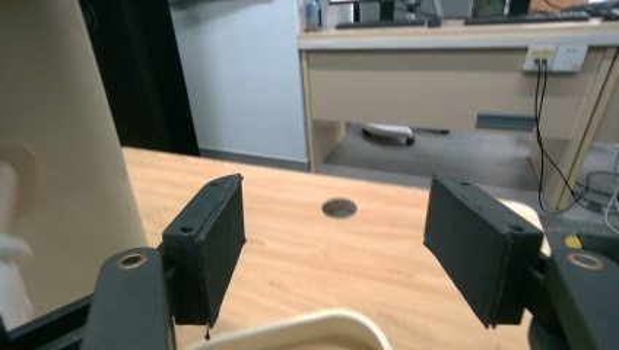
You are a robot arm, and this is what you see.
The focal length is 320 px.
Measured in 3D, the distance from the tabletop located at x=339, y=209 to the spot at pixel x=241, y=120 is 1.49 m.
Relative to the camera, the tabletop located at x=339, y=209 sits at a depth of 0.44 m.
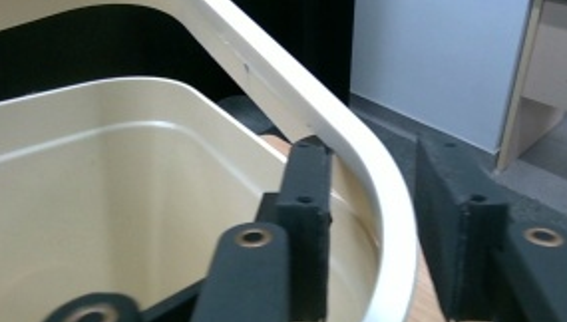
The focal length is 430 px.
Measured in 3D, the distance from the spot at pixel x=64, y=94 to the spot at pixel x=92, y=40 is 1.32 m.
Relative to the camera, the spot at pixel x=528, y=275 sits at a depth of 0.06 m.
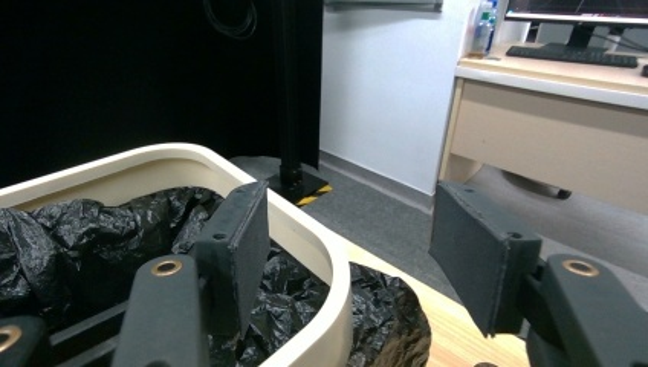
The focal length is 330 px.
Measured in 3D, the distance from the spot at pixel x=300, y=191 to the bag located at x=78, y=230 is 1.63 m.
Relative to the camera, the bag located at x=78, y=230 sits at a depth of 0.17 m.
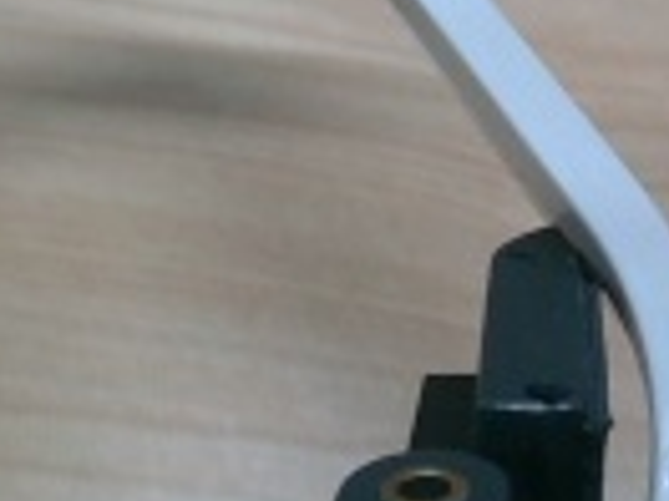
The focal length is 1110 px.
Measured in 3D, the distance from the spot at pixel x=169, y=225 to the spot at pixel x=590, y=377 is 0.13 m.
Relative to the camera, the spot at pixel x=266, y=98 sits at a depth of 0.21 m.
